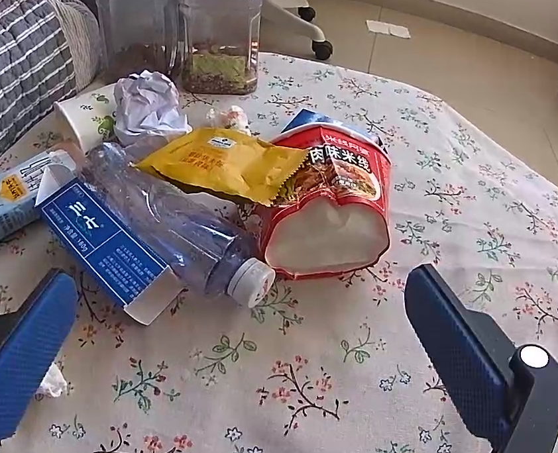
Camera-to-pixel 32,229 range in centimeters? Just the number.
30.2
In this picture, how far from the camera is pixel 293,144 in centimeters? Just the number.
30.2
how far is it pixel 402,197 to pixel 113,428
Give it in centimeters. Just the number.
31.0
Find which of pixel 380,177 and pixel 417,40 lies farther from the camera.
pixel 417,40
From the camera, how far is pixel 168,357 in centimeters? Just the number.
25.6
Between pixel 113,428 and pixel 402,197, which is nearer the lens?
pixel 113,428
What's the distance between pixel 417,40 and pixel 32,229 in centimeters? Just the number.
145.8
